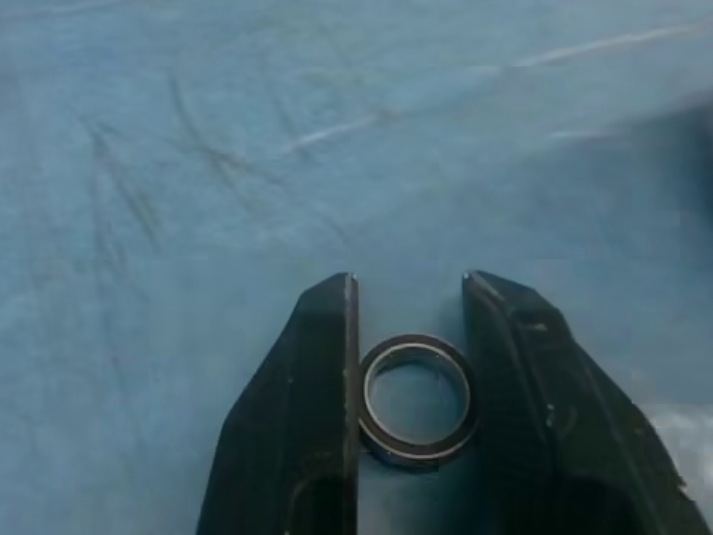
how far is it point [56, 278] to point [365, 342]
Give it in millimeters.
61 mm.

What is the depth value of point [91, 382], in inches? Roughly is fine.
4 in.

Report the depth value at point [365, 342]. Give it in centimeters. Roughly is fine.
10 cm.

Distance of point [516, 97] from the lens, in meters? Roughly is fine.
0.15 m.

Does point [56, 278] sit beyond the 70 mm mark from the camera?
Yes.

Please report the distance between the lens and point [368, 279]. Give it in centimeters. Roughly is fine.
11 cm.

